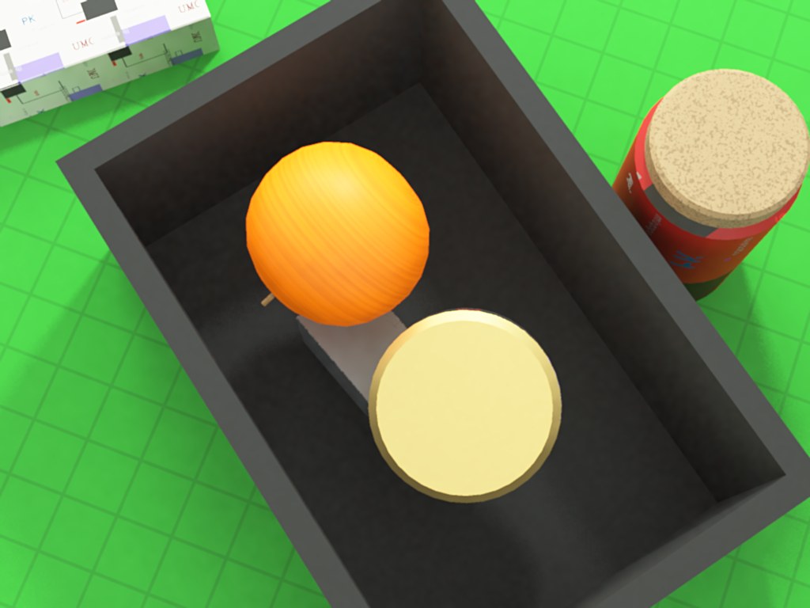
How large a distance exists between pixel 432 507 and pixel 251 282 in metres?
0.151

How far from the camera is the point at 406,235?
0.549 metres

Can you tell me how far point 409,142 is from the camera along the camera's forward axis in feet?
2.256

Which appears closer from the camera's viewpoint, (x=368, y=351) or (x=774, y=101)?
(x=774, y=101)

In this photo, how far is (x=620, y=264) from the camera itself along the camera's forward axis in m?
0.565

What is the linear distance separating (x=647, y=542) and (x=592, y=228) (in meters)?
0.170

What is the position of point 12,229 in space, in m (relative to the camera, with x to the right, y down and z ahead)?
(-0.210, -0.040, 0.677)

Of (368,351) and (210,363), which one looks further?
(368,351)

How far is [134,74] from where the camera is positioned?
0.694 metres

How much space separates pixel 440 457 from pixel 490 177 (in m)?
0.186

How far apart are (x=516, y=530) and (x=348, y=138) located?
228 millimetres

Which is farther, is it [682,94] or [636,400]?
[636,400]

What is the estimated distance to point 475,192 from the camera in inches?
26.80

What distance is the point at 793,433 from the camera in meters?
0.652

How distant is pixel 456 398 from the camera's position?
553 mm

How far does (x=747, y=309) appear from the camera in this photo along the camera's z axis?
26.31 inches

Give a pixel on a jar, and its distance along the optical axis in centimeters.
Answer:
(714, 172), 53.7 centimeters

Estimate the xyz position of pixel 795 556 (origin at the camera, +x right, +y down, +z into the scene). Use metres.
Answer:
(0.197, 0.127, 0.636)
